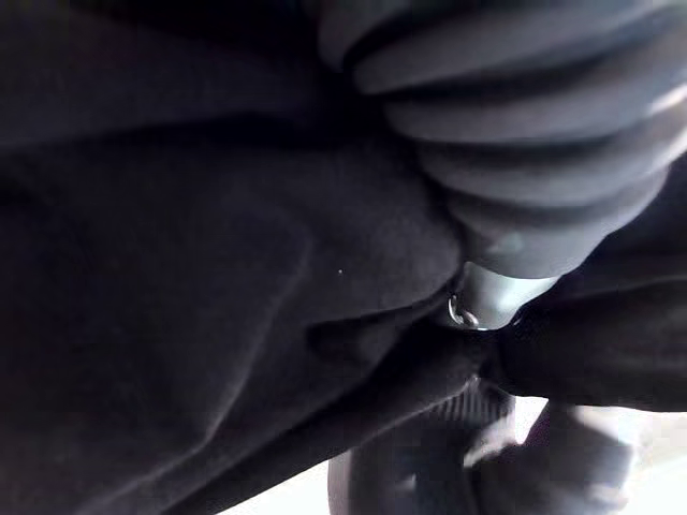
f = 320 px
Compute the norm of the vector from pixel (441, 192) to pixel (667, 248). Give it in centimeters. 6.2
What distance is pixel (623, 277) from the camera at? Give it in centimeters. 8.2
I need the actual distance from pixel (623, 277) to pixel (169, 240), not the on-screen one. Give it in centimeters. 10.6
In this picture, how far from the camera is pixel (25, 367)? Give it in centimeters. 5.6
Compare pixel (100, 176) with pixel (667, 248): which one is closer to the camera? pixel (100, 176)
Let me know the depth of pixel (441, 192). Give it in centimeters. 6.6
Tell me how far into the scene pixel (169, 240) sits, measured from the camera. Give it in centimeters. 6.2
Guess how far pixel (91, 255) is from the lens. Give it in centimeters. 6.0
